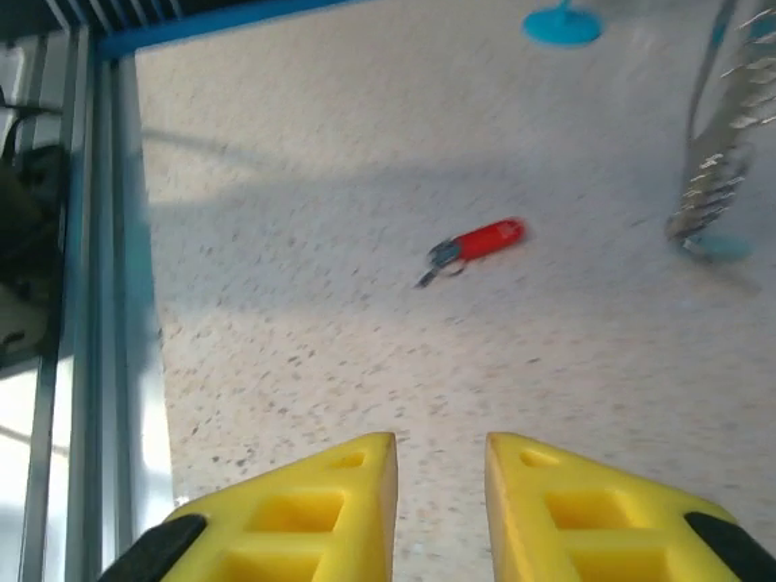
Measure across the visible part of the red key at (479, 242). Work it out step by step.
True size ~ 6.6 cm
Edges: (427, 267), (523, 222)
Size in pixels = sqrt((523 - 427)**2 + (267 - 222)**2) = 106 px
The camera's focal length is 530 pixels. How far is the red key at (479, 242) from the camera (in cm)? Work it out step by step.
Depth = focal length * true size / size in pixels = 530 * 6.6 / 106 = 33.0 cm
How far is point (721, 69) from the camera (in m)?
0.449
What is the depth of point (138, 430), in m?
0.268
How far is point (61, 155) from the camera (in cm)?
39.9
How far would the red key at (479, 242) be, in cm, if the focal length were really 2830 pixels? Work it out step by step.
Depth = focal length * true size / size in pixels = 2830 * 6.6 / 106 = 176.2 cm
